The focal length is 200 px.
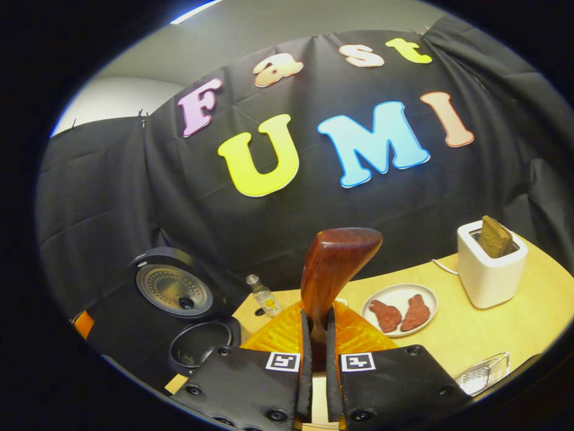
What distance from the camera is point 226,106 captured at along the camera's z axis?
28.69 inches

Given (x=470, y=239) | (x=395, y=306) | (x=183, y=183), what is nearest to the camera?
(x=470, y=239)

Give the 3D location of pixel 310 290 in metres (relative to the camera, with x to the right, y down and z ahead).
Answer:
(0.011, 0.045, 0.096)

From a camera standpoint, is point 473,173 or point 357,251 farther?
point 473,173

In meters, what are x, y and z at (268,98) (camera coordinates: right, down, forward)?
(-0.104, -0.569, 0.688)

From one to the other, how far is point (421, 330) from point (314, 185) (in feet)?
2.116

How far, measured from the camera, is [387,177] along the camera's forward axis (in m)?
0.628

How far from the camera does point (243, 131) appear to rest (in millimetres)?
735

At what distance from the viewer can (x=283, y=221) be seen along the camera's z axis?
30.62 inches

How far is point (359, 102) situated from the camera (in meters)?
0.596

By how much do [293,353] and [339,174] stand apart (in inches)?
27.16

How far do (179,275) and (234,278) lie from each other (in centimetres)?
57.9

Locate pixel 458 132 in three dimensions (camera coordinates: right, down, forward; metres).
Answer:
(0.662, -0.393, 0.463)

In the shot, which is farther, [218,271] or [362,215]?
[218,271]

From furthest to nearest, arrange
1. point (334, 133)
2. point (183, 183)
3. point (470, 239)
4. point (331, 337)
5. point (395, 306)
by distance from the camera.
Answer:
point (183, 183)
point (334, 133)
point (395, 306)
point (470, 239)
point (331, 337)

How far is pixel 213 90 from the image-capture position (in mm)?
728

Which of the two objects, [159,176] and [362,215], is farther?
[159,176]

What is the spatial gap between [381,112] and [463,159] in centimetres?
39.8

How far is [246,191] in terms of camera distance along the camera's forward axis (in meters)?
0.779

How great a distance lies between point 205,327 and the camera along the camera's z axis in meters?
0.390

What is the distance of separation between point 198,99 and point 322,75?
24.77 inches

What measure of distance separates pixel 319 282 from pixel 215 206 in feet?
2.674

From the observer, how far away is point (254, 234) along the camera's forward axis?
817 mm
